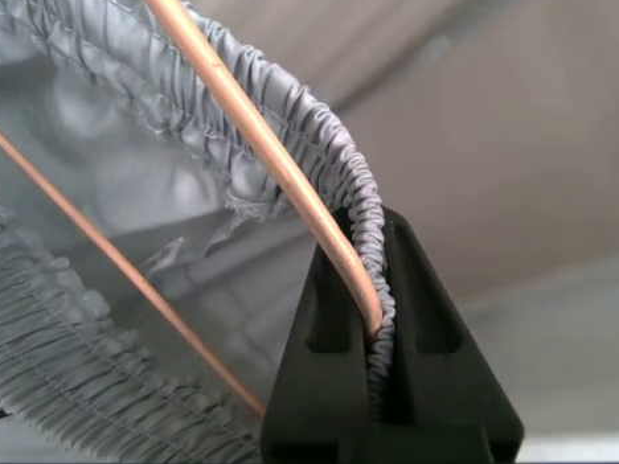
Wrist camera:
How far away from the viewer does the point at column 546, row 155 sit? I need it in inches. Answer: About 44.2 in
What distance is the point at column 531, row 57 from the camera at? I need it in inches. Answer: About 45.7 in
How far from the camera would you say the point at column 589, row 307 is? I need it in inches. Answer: About 43.3 in
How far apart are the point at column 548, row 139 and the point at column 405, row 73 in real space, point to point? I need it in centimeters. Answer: About 53.6 cm
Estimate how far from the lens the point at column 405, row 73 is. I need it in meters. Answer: About 1.439 m
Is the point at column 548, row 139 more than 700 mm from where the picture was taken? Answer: Yes
